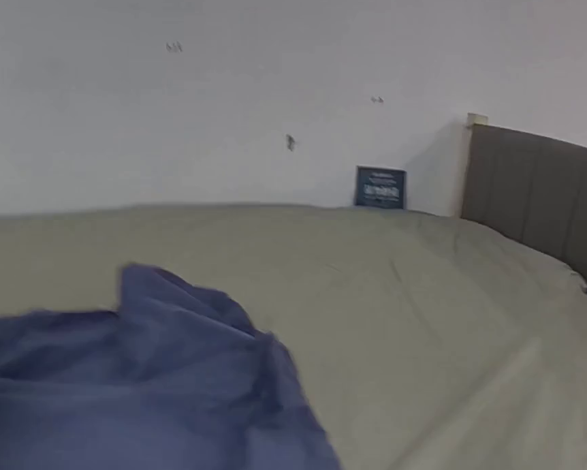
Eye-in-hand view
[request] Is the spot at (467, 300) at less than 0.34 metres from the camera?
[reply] No
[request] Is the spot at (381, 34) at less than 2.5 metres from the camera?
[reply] Yes
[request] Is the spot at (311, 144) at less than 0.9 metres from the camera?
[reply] No
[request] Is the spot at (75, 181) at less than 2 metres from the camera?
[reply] Yes
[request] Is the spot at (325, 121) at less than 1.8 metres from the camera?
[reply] Yes
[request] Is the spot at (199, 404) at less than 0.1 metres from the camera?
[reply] No
